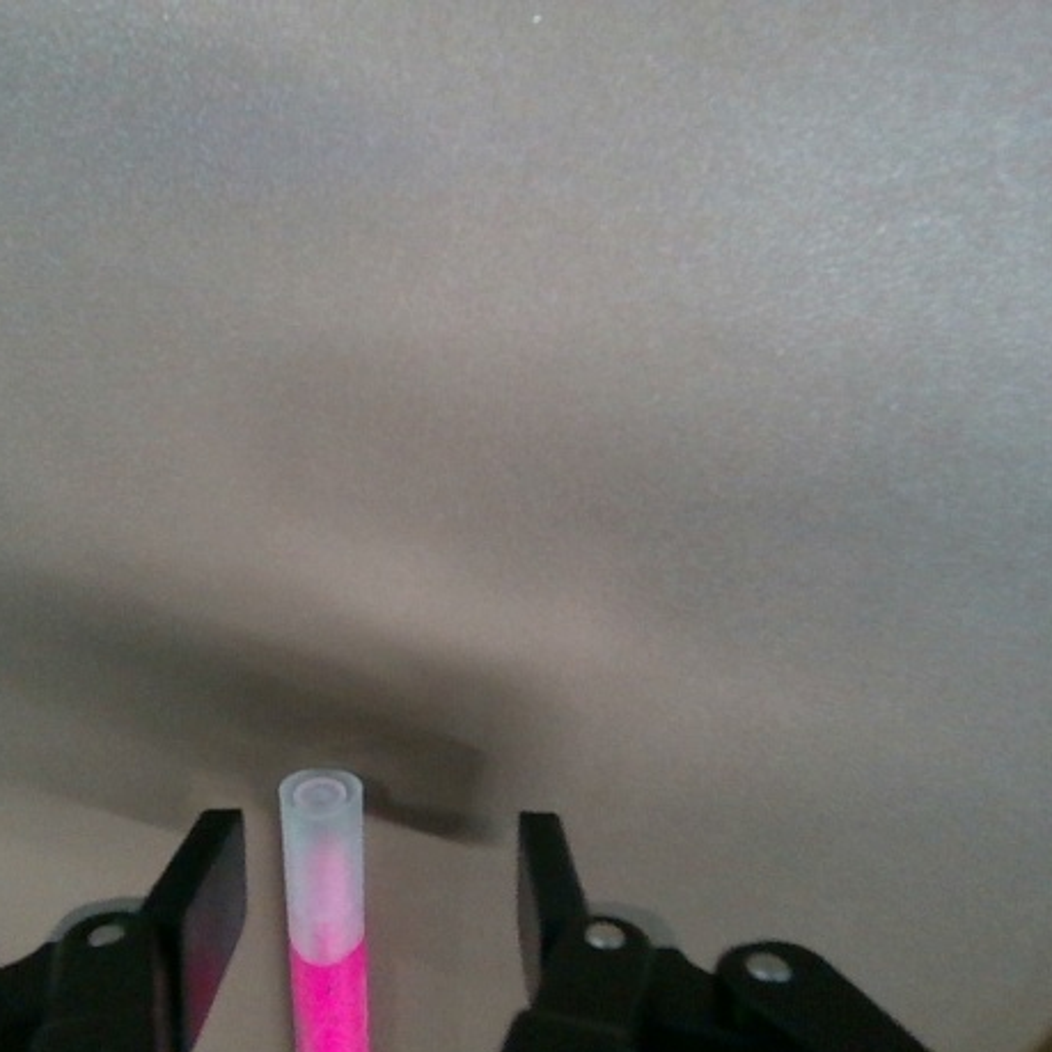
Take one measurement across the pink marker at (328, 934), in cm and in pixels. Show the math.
Physical size ~ 1.5 cm
Endpoints: (287, 936), (365, 934)
Size in pixels = sqrt((365 - 287)**2 + (936 - 934)**2) = 78 px
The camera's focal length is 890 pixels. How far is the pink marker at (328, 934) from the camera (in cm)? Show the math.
Depth = focal length * physical size / size in pixels = 890 * 1.5 / 78 = 17.1 cm
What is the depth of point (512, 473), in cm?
14.4
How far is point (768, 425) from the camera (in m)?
0.139
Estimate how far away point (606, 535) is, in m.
0.147
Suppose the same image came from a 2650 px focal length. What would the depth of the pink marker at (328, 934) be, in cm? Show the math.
Depth = focal length * physical size / size in pixels = 2650 * 1.5 / 78 = 51.0 cm
